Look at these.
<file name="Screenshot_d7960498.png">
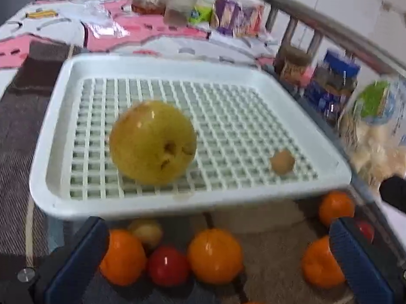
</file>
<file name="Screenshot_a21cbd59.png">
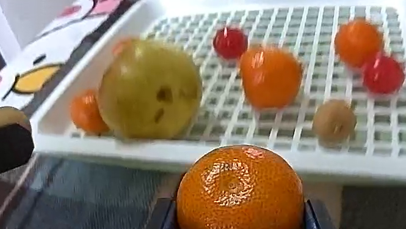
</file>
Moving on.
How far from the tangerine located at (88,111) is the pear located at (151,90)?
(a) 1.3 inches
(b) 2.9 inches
b
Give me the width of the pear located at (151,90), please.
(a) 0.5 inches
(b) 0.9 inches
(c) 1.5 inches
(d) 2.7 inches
d
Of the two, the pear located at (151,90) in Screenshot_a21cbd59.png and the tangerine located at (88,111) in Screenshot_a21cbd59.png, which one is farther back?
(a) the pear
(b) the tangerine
b
